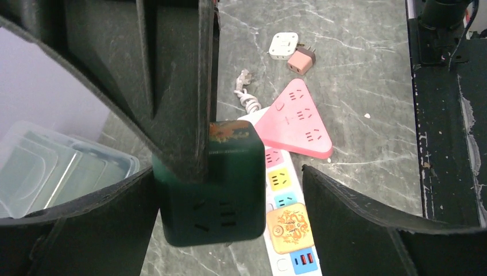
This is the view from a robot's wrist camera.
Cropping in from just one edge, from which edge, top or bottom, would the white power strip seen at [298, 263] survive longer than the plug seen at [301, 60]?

Top.

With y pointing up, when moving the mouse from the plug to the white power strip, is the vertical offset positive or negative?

Negative.

